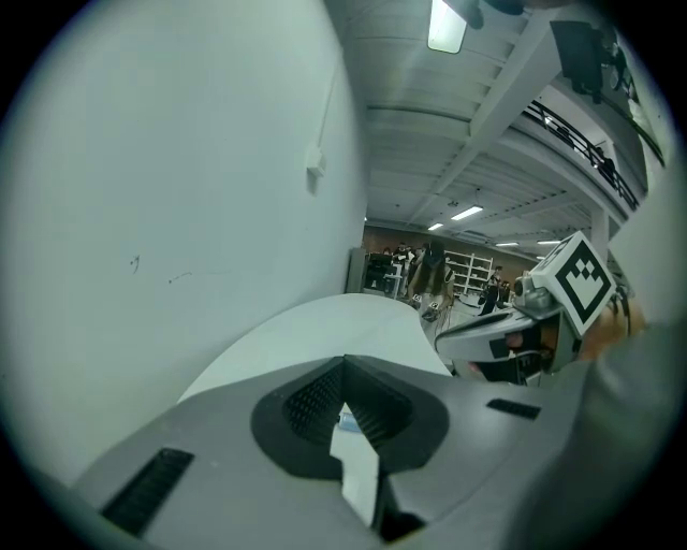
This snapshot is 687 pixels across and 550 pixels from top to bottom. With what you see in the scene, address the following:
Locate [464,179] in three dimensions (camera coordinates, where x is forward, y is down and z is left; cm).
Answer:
(220.4, -171.0, -216.2)

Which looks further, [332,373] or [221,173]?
[221,173]

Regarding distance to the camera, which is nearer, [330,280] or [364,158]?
[330,280]

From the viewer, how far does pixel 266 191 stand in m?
0.38

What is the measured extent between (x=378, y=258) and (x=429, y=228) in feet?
7.60

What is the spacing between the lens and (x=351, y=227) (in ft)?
4.98

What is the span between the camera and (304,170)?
0.52 metres

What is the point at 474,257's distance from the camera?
446.9 centimetres

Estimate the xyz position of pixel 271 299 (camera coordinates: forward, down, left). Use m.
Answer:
(0.496, 0.073, 0.228)

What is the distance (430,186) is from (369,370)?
373.6 cm

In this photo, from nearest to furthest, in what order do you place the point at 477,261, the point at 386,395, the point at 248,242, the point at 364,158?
1. the point at 386,395
2. the point at 248,242
3. the point at 364,158
4. the point at 477,261

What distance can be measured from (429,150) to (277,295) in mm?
2680

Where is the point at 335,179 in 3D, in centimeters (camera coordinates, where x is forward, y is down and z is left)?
(85.3, -55.9, 3.6)

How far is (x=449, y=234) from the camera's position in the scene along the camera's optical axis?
4732mm

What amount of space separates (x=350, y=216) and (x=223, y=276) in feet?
4.15

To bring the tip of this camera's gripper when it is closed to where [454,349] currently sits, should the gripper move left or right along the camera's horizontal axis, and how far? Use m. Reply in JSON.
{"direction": "right", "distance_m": 0.105}

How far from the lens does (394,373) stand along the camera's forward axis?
74 millimetres

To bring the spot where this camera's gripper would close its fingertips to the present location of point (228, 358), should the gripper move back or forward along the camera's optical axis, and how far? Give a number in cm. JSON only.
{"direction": "forward", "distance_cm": 17.8}

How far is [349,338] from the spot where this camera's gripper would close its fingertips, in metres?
0.39

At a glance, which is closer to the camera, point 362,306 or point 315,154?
point 315,154

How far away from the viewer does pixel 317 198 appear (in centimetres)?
68.3

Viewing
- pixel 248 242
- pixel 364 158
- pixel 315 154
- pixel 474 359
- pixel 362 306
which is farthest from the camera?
pixel 364 158

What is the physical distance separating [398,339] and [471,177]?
10.435ft

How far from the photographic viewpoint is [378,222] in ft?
16.39

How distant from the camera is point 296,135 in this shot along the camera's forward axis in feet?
1.38

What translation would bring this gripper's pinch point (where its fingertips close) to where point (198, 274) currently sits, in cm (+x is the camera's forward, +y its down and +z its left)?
(13.5, -5.7, 27.7)

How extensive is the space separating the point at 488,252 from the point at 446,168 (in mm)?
4269
